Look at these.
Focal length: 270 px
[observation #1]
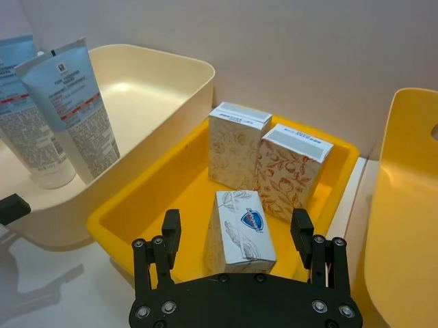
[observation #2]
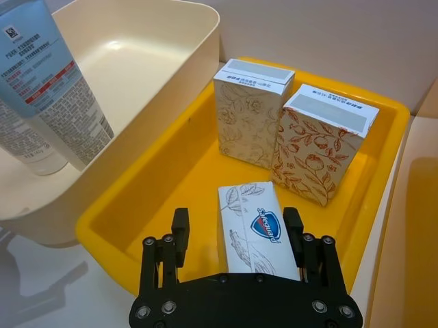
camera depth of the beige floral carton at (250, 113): 9.5 in
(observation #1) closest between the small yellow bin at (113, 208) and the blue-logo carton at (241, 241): the blue-logo carton
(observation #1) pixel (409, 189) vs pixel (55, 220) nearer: pixel (55, 220)
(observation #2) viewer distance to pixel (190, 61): 11.9 in
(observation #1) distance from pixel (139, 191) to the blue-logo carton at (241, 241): 5.0 in
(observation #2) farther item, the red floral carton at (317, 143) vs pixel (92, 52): pixel (92, 52)
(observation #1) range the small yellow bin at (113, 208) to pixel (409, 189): 14.4 in
